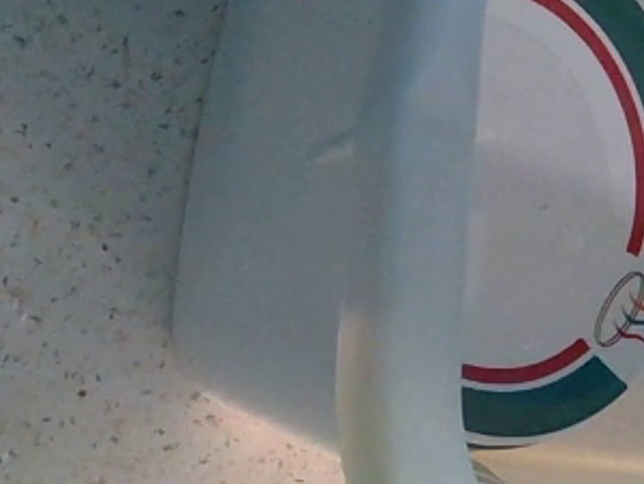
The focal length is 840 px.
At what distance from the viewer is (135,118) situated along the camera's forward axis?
0.272 metres

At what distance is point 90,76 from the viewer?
0.876ft

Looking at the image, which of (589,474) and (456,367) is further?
(589,474)

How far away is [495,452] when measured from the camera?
320 mm

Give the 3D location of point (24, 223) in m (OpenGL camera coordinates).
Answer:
(-0.088, 0.005, -0.255)

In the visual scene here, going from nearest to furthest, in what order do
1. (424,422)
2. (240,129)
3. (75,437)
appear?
(424,422), (240,129), (75,437)

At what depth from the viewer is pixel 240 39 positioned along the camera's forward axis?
0.836ft

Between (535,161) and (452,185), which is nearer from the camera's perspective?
(452,185)

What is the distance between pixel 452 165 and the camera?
0.361 ft

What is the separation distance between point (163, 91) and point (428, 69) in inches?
7.18

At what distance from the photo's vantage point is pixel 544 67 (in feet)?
0.988

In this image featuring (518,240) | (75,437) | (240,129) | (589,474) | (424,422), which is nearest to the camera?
(424,422)

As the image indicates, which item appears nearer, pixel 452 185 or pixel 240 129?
pixel 452 185

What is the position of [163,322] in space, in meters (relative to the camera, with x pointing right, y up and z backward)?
(-0.050, -0.026, -0.271)

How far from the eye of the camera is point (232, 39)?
0.866 feet

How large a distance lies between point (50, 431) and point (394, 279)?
183mm

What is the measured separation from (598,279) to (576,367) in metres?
0.035

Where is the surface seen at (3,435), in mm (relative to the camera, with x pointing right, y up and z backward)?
(-93, -57, -248)

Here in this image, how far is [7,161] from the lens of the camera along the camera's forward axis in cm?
25.4

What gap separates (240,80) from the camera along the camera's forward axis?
24.3 centimetres

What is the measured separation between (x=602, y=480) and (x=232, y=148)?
226mm

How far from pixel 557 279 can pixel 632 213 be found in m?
0.041
